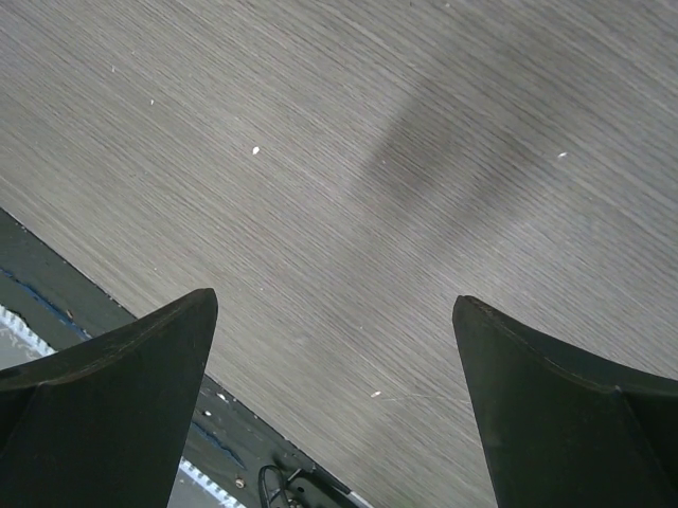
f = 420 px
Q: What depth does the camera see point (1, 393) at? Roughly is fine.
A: roughly 6 centimeters
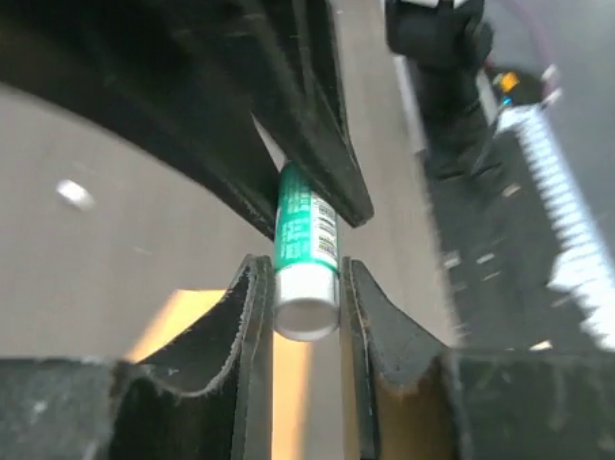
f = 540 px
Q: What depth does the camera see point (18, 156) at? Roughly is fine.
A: roughly 71 centimeters
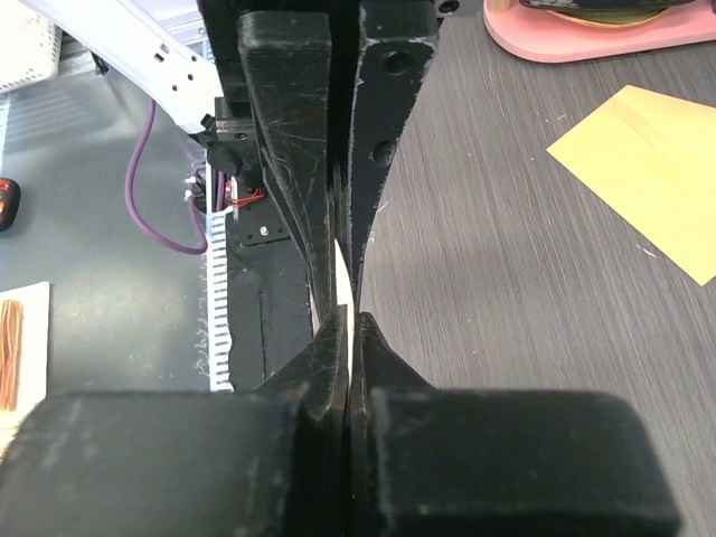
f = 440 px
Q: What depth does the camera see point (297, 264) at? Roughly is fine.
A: roughly 53 centimeters
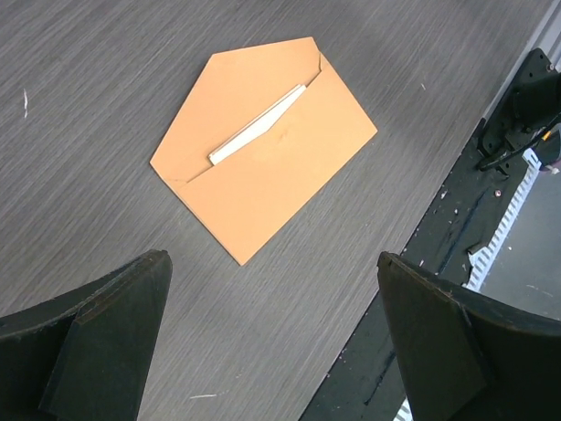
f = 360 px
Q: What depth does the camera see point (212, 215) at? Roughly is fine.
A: roughly 34 centimeters
